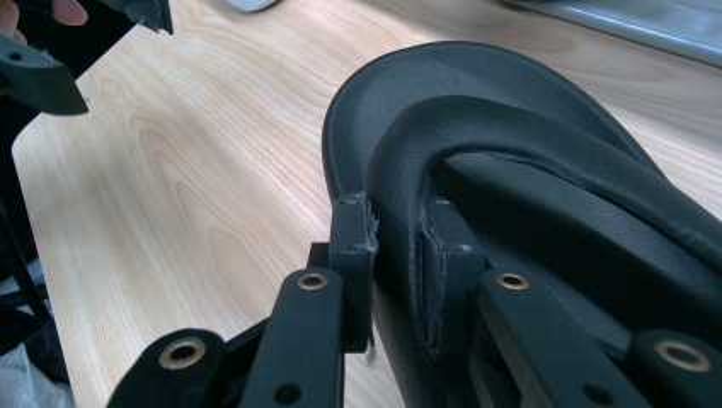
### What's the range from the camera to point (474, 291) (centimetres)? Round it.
7 cm

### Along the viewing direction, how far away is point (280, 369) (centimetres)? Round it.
5 cm

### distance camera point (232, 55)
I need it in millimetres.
322 mm

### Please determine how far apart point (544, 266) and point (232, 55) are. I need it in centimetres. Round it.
30 cm

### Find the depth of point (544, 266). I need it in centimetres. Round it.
12 cm

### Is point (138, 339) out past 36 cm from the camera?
Nope

